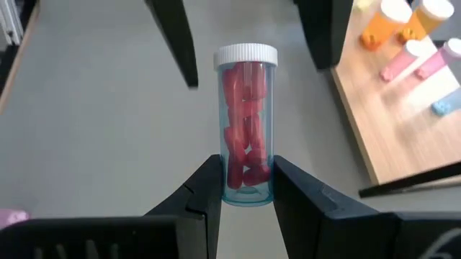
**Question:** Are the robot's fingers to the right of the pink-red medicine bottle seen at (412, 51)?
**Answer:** No.

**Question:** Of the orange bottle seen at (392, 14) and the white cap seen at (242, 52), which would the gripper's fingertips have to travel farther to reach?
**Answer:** orange bottle

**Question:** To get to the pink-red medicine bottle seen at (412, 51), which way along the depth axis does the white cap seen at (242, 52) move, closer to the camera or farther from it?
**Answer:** farther

